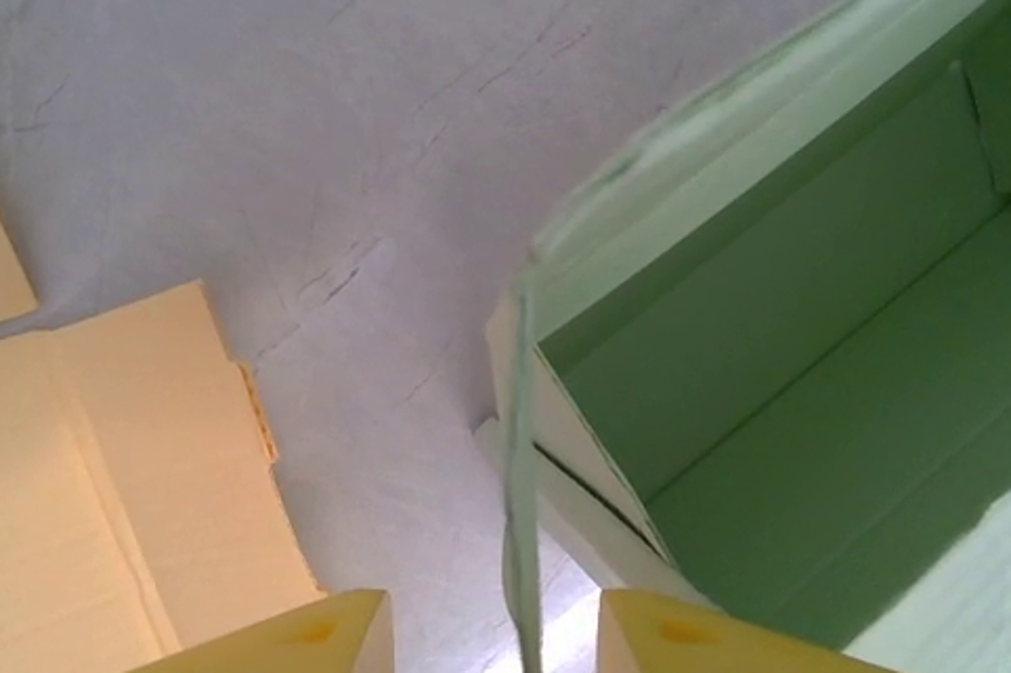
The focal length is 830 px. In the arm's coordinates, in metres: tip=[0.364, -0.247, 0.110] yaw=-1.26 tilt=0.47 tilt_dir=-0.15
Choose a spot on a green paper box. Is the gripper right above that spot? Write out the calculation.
Green paper box: pixel (833, 386)
Where the gripper would land: (402, 470)
Offset right in the image ≈ 0.095 m
Offset up in the image ≈ 0.018 m
Image right, in the arm's axes = (cos(yaw), sin(yaw)) = (cos(-1.26), sin(-1.26)) = (0.306, -0.952)
Image up, in the arm's axes = (-sin(yaw), cos(yaw)) = (0.952, 0.306)
Move = offset right × image right + offset up × image up = 0.095 × (0.306, -0.952) + 0.018 × (0.952, 0.306) = (0.046, -0.085) m
Target = tip + move = (0.364, -0.247) + (0.046, -0.085) = (0.410, -0.332) m
Length of the move = √(0.046² + (-0.085)²) = 0.097 m
Lined up (within 0.02 m)? 0.097 ≥ 0.02, so no
